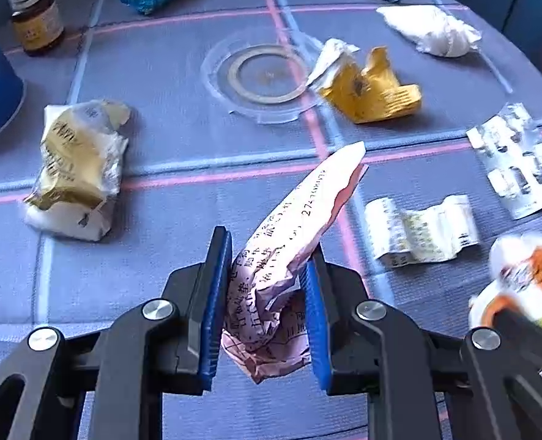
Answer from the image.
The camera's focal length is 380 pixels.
Q1. Is it the spot at x=390, y=47 or the spot at x=232, y=226 that's closer to the camera?
A) the spot at x=390, y=47
B) the spot at x=232, y=226
A1. B

Q2. How far from the camera would you say the spot at x=143, y=252 is?
A) 4.0 cm
B) 18.8 cm
C) 8.6 cm
D) 1.8 cm
A2. B

Q3. depth from camera for the spot at x=457, y=157
A) 14.1 cm
B) 21.9 cm
C) 33.9 cm
D) 9.1 cm
A3. B

Q4. depth of the spot at x=154, y=54
A) 43.9 cm
B) 25.7 cm
C) 74.9 cm
A4. B

Q5. From the camera, how far is the spot at x=437, y=158?
A) 37.9 cm
B) 12.5 cm
C) 21.8 cm
D) 65.8 cm
A5. C

Q6. How long would a straight line from the spot at x=143, y=252 to the spot at x=437, y=158 be?
A) 35.0 cm
B) 18.0 cm
A6. B

Q7. Is the spot at x=46, y=99 less than 50 cm away from where the picture was taken?
A) Yes
B) No
A7. A

